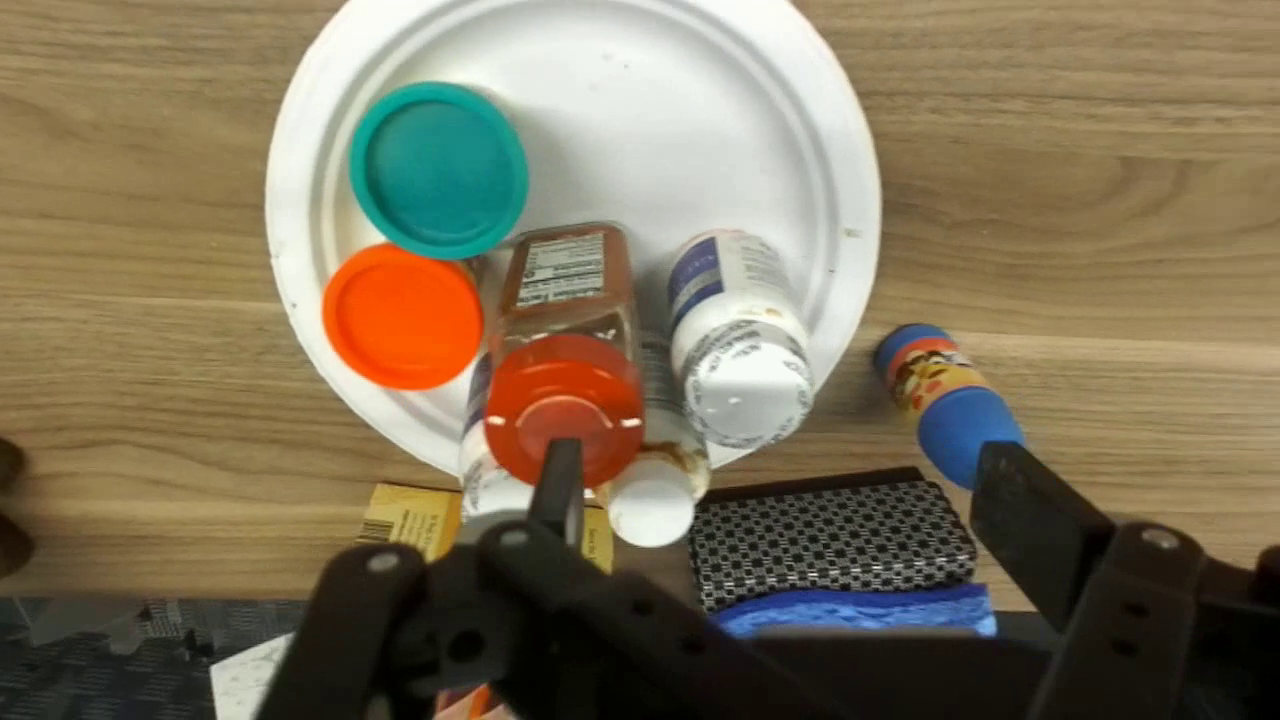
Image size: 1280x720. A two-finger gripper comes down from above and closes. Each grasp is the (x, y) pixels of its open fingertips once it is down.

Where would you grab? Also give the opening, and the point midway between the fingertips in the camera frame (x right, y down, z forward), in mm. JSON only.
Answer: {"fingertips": [[858, 417], [1037, 366]], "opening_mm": 67, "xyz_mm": [113, 10, 274]}

